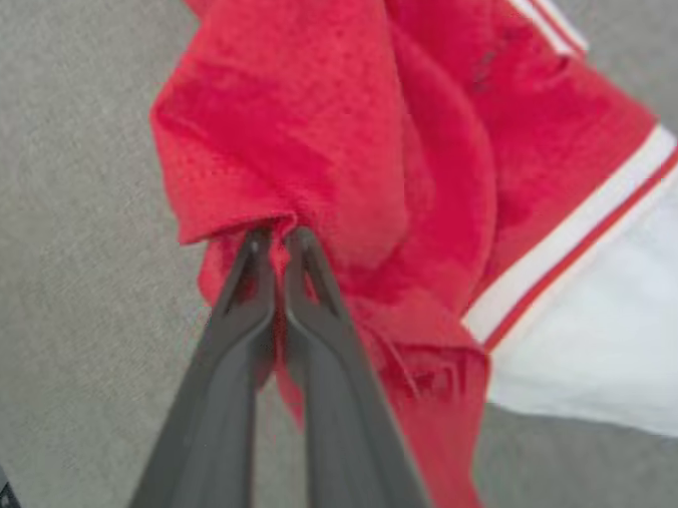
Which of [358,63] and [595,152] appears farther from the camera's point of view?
[595,152]

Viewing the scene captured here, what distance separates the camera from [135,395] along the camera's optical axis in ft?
0.587

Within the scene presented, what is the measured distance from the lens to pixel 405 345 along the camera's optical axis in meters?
0.142

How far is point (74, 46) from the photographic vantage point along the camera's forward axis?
6.93 inches

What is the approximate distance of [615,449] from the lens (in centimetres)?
18.2

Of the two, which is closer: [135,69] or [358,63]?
[358,63]

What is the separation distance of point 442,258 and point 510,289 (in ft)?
0.074

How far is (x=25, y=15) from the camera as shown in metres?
0.176

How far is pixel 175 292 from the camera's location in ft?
0.580

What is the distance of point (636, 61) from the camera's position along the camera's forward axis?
0.185 meters

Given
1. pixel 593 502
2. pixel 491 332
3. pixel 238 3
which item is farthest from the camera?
pixel 593 502

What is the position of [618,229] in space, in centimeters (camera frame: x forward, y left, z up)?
(16.3, -8.6, 0.8)

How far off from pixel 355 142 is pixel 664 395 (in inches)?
4.93

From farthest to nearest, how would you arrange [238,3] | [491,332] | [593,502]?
[593,502] → [491,332] → [238,3]

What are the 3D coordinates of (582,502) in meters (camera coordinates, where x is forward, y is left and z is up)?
(0.181, -0.081, -0.084)

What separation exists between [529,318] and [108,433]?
0.154m

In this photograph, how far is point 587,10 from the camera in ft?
0.603

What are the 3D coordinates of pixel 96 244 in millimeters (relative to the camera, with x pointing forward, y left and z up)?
(178, 93, 3)

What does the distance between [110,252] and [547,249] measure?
15.2cm

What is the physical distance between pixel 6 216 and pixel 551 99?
0.207 meters

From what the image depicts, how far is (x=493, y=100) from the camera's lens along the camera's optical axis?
171mm

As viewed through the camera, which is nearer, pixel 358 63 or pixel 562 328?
pixel 358 63

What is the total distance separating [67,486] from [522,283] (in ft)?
0.597
